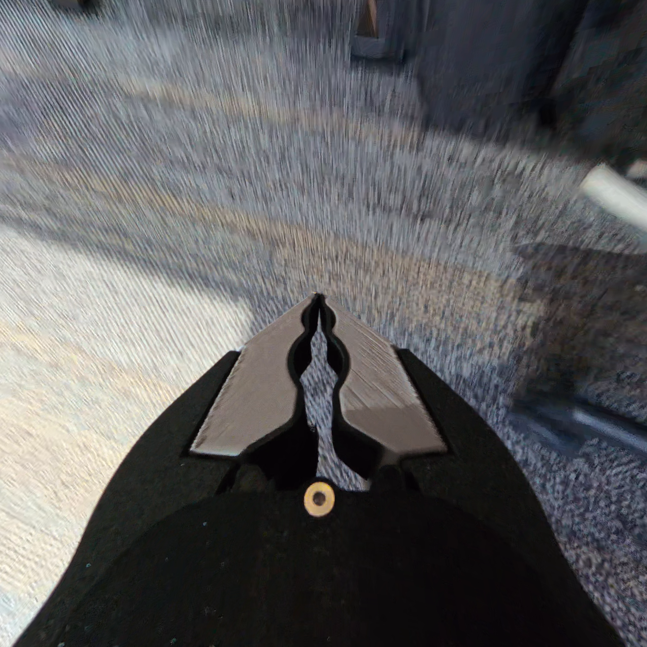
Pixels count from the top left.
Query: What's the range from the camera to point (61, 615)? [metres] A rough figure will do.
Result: Point (61, 615) is at a depth of 0.04 metres.
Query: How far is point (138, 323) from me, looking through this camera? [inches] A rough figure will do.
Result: The camera is separated from point (138, 323) by 14 inches.
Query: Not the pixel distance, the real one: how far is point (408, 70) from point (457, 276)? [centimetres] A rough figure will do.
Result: Measured point to point, point (408, 70) and point (457, 276) are 31 centimetres apart.
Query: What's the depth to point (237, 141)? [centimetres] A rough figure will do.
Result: Looking through the camera, point (237, 141) is about 40 centimetres away.
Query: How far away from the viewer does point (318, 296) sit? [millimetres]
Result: Point (318, 296) appears at a camera distance of 140 millimetres.
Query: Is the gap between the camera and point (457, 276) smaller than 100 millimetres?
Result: No
